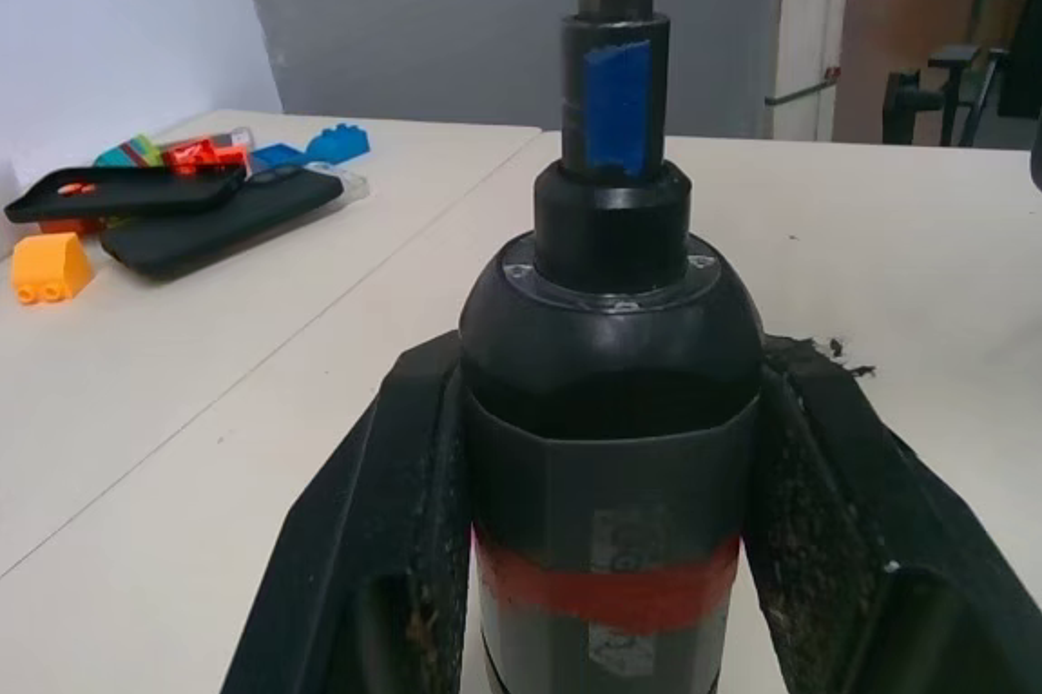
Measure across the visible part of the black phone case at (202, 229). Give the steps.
Physical span ~ 15.2 cm
Endpoints: (120, 261), (338, 178)
Span in the image = sqrt((338 - 120)**2 + (261 - 178)**2) = 233 px
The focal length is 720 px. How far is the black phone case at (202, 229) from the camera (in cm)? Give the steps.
Distance = focal length * physical span / span in the image = 720 * 15.2 / 233 = 47.0 cm
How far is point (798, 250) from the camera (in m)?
0.405
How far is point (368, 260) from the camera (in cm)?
44.2
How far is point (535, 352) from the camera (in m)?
0.070
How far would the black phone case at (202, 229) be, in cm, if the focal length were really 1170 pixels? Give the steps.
Distance = focal length * physical span / span in the image = 1170 * 15.2 / 233 = 76.3 cm
